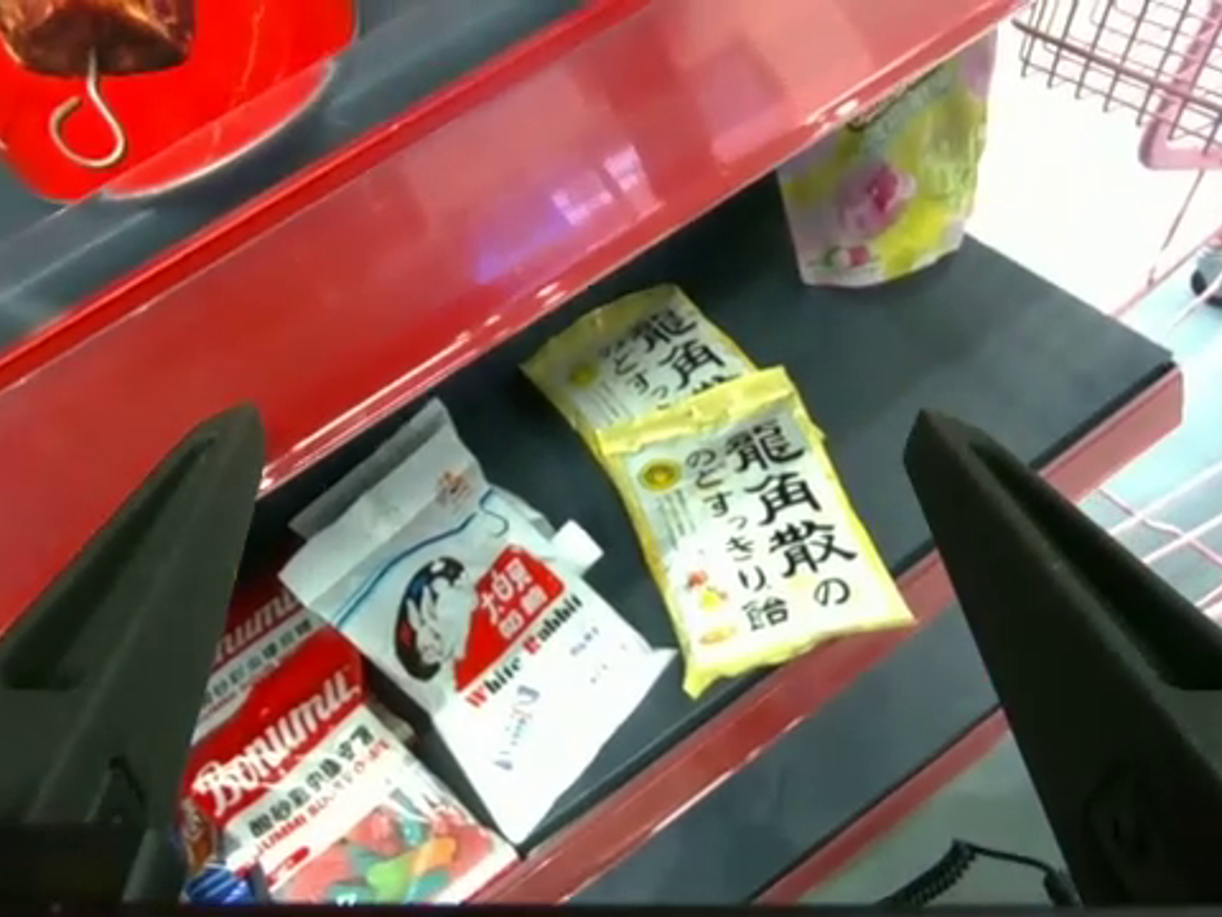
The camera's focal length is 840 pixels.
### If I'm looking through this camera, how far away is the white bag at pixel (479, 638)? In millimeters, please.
500 millimeters

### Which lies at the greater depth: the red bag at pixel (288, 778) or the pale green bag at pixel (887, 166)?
the pale green bag

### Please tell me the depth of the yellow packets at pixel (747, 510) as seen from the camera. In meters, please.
0.520 meters

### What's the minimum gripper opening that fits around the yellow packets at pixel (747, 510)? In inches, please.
4.9 inches

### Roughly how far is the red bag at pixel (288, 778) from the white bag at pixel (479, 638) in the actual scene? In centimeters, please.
13.4 centimeters

